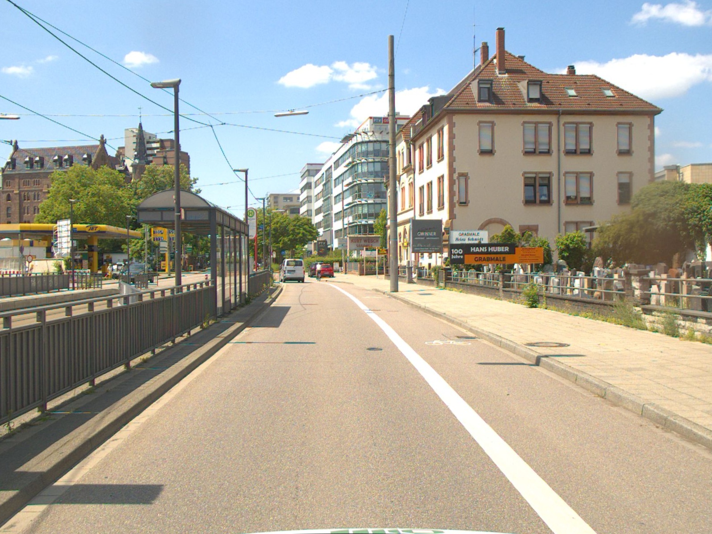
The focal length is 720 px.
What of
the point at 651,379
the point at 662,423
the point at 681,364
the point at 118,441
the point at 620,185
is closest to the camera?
the point at 118,441

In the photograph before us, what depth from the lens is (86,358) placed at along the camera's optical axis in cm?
775

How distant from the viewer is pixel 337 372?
1000 centimetres

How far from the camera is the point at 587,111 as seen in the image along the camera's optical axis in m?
50.4

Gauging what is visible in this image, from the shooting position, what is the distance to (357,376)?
979 centimetres

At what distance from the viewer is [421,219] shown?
4961 cm

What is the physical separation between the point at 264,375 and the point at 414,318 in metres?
9.99

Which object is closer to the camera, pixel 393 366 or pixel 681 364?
pixel 681 364

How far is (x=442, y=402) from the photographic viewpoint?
804cm

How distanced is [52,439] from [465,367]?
6.22m

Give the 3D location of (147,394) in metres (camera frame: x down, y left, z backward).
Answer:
(1.32, 2.26, -7.78)

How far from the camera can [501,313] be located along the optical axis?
19.5 meters

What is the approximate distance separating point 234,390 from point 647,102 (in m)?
49.7

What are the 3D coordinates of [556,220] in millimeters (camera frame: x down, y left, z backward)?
(-3076, -14010, -50454)

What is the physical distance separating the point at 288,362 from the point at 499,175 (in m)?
41.2

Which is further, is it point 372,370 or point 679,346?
point 679,346

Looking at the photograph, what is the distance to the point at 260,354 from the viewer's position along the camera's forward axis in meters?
11.8

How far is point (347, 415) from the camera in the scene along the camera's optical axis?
23.4 ft

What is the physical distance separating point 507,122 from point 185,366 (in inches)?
1713

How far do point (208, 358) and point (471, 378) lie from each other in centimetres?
425

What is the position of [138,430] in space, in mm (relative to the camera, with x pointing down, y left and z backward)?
(1406, 1960, -6454)

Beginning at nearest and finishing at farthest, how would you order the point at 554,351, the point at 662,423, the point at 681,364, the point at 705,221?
the point at 662,423 → the point at 681,364 → the point at 554,351 → the point at 705,221

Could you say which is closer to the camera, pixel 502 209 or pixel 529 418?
pixel 529 418
